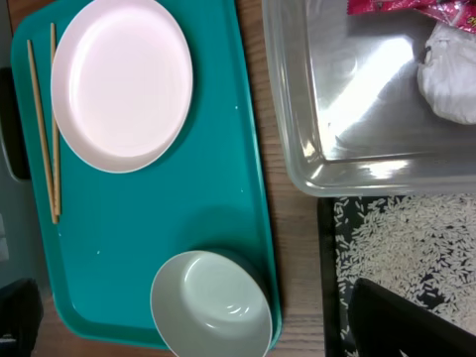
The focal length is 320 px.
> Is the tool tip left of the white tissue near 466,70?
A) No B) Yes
B
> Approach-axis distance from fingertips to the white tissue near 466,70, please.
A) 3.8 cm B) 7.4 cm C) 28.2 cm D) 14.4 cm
D
